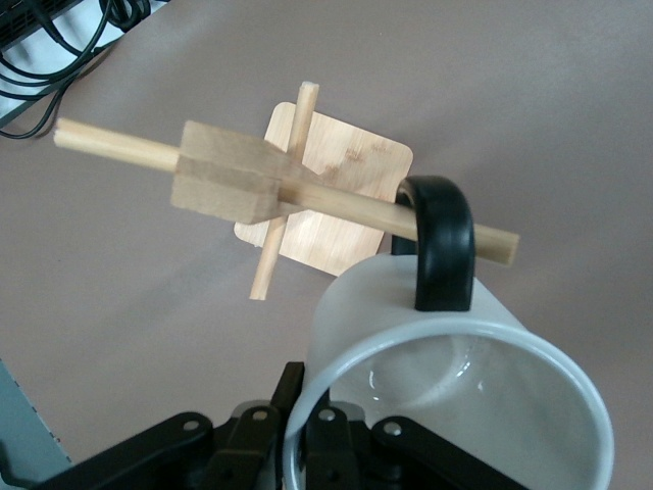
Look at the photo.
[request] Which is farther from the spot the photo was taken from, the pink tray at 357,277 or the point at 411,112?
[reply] no pink tray visible
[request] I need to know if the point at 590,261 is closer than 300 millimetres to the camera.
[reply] no
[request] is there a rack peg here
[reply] yes
